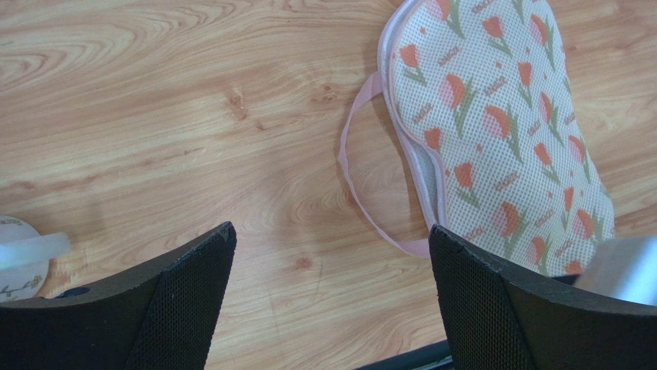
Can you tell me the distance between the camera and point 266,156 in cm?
33.2

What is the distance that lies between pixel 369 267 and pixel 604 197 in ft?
0.803

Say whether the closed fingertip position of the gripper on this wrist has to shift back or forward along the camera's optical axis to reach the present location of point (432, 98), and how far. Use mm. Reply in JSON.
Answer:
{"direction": "forward", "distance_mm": 138}

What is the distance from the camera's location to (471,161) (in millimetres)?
290

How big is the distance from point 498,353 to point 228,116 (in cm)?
30.7

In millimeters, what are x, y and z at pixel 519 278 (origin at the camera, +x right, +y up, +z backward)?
(48, -23, -86)

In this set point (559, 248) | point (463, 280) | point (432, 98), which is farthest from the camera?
point (559, 248)

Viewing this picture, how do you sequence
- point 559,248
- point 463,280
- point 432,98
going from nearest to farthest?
point 463,280, point 432,98, point 559,248

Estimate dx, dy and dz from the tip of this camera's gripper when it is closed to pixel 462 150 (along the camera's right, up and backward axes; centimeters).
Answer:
(11.3, 5.1, -13.9)

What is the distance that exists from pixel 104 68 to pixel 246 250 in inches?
8.86

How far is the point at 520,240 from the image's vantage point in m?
0.291

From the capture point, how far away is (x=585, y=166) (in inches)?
12.66

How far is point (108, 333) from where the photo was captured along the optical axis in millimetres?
65

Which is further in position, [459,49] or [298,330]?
[298,330]

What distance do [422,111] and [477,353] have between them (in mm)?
222

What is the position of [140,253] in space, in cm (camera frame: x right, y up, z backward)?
(-18.5, -6.2, -31.9)

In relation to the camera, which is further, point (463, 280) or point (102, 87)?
point (102, 87)

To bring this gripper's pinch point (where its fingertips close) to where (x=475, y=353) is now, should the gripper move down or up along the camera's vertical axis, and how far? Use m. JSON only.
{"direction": "down", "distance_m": 0.031}

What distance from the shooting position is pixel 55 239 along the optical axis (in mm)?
261

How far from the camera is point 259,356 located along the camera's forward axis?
1.064 ft

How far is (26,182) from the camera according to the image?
0.312m

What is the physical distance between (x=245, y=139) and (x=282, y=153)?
0.128 ft

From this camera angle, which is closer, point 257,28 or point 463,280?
point 463,280

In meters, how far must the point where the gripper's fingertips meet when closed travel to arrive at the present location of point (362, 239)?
0.193

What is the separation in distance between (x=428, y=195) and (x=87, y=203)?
32.9cm

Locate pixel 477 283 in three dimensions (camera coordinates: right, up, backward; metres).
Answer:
(0.043, -0.028, -0.098)

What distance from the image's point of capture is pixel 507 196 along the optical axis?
29.0 cm
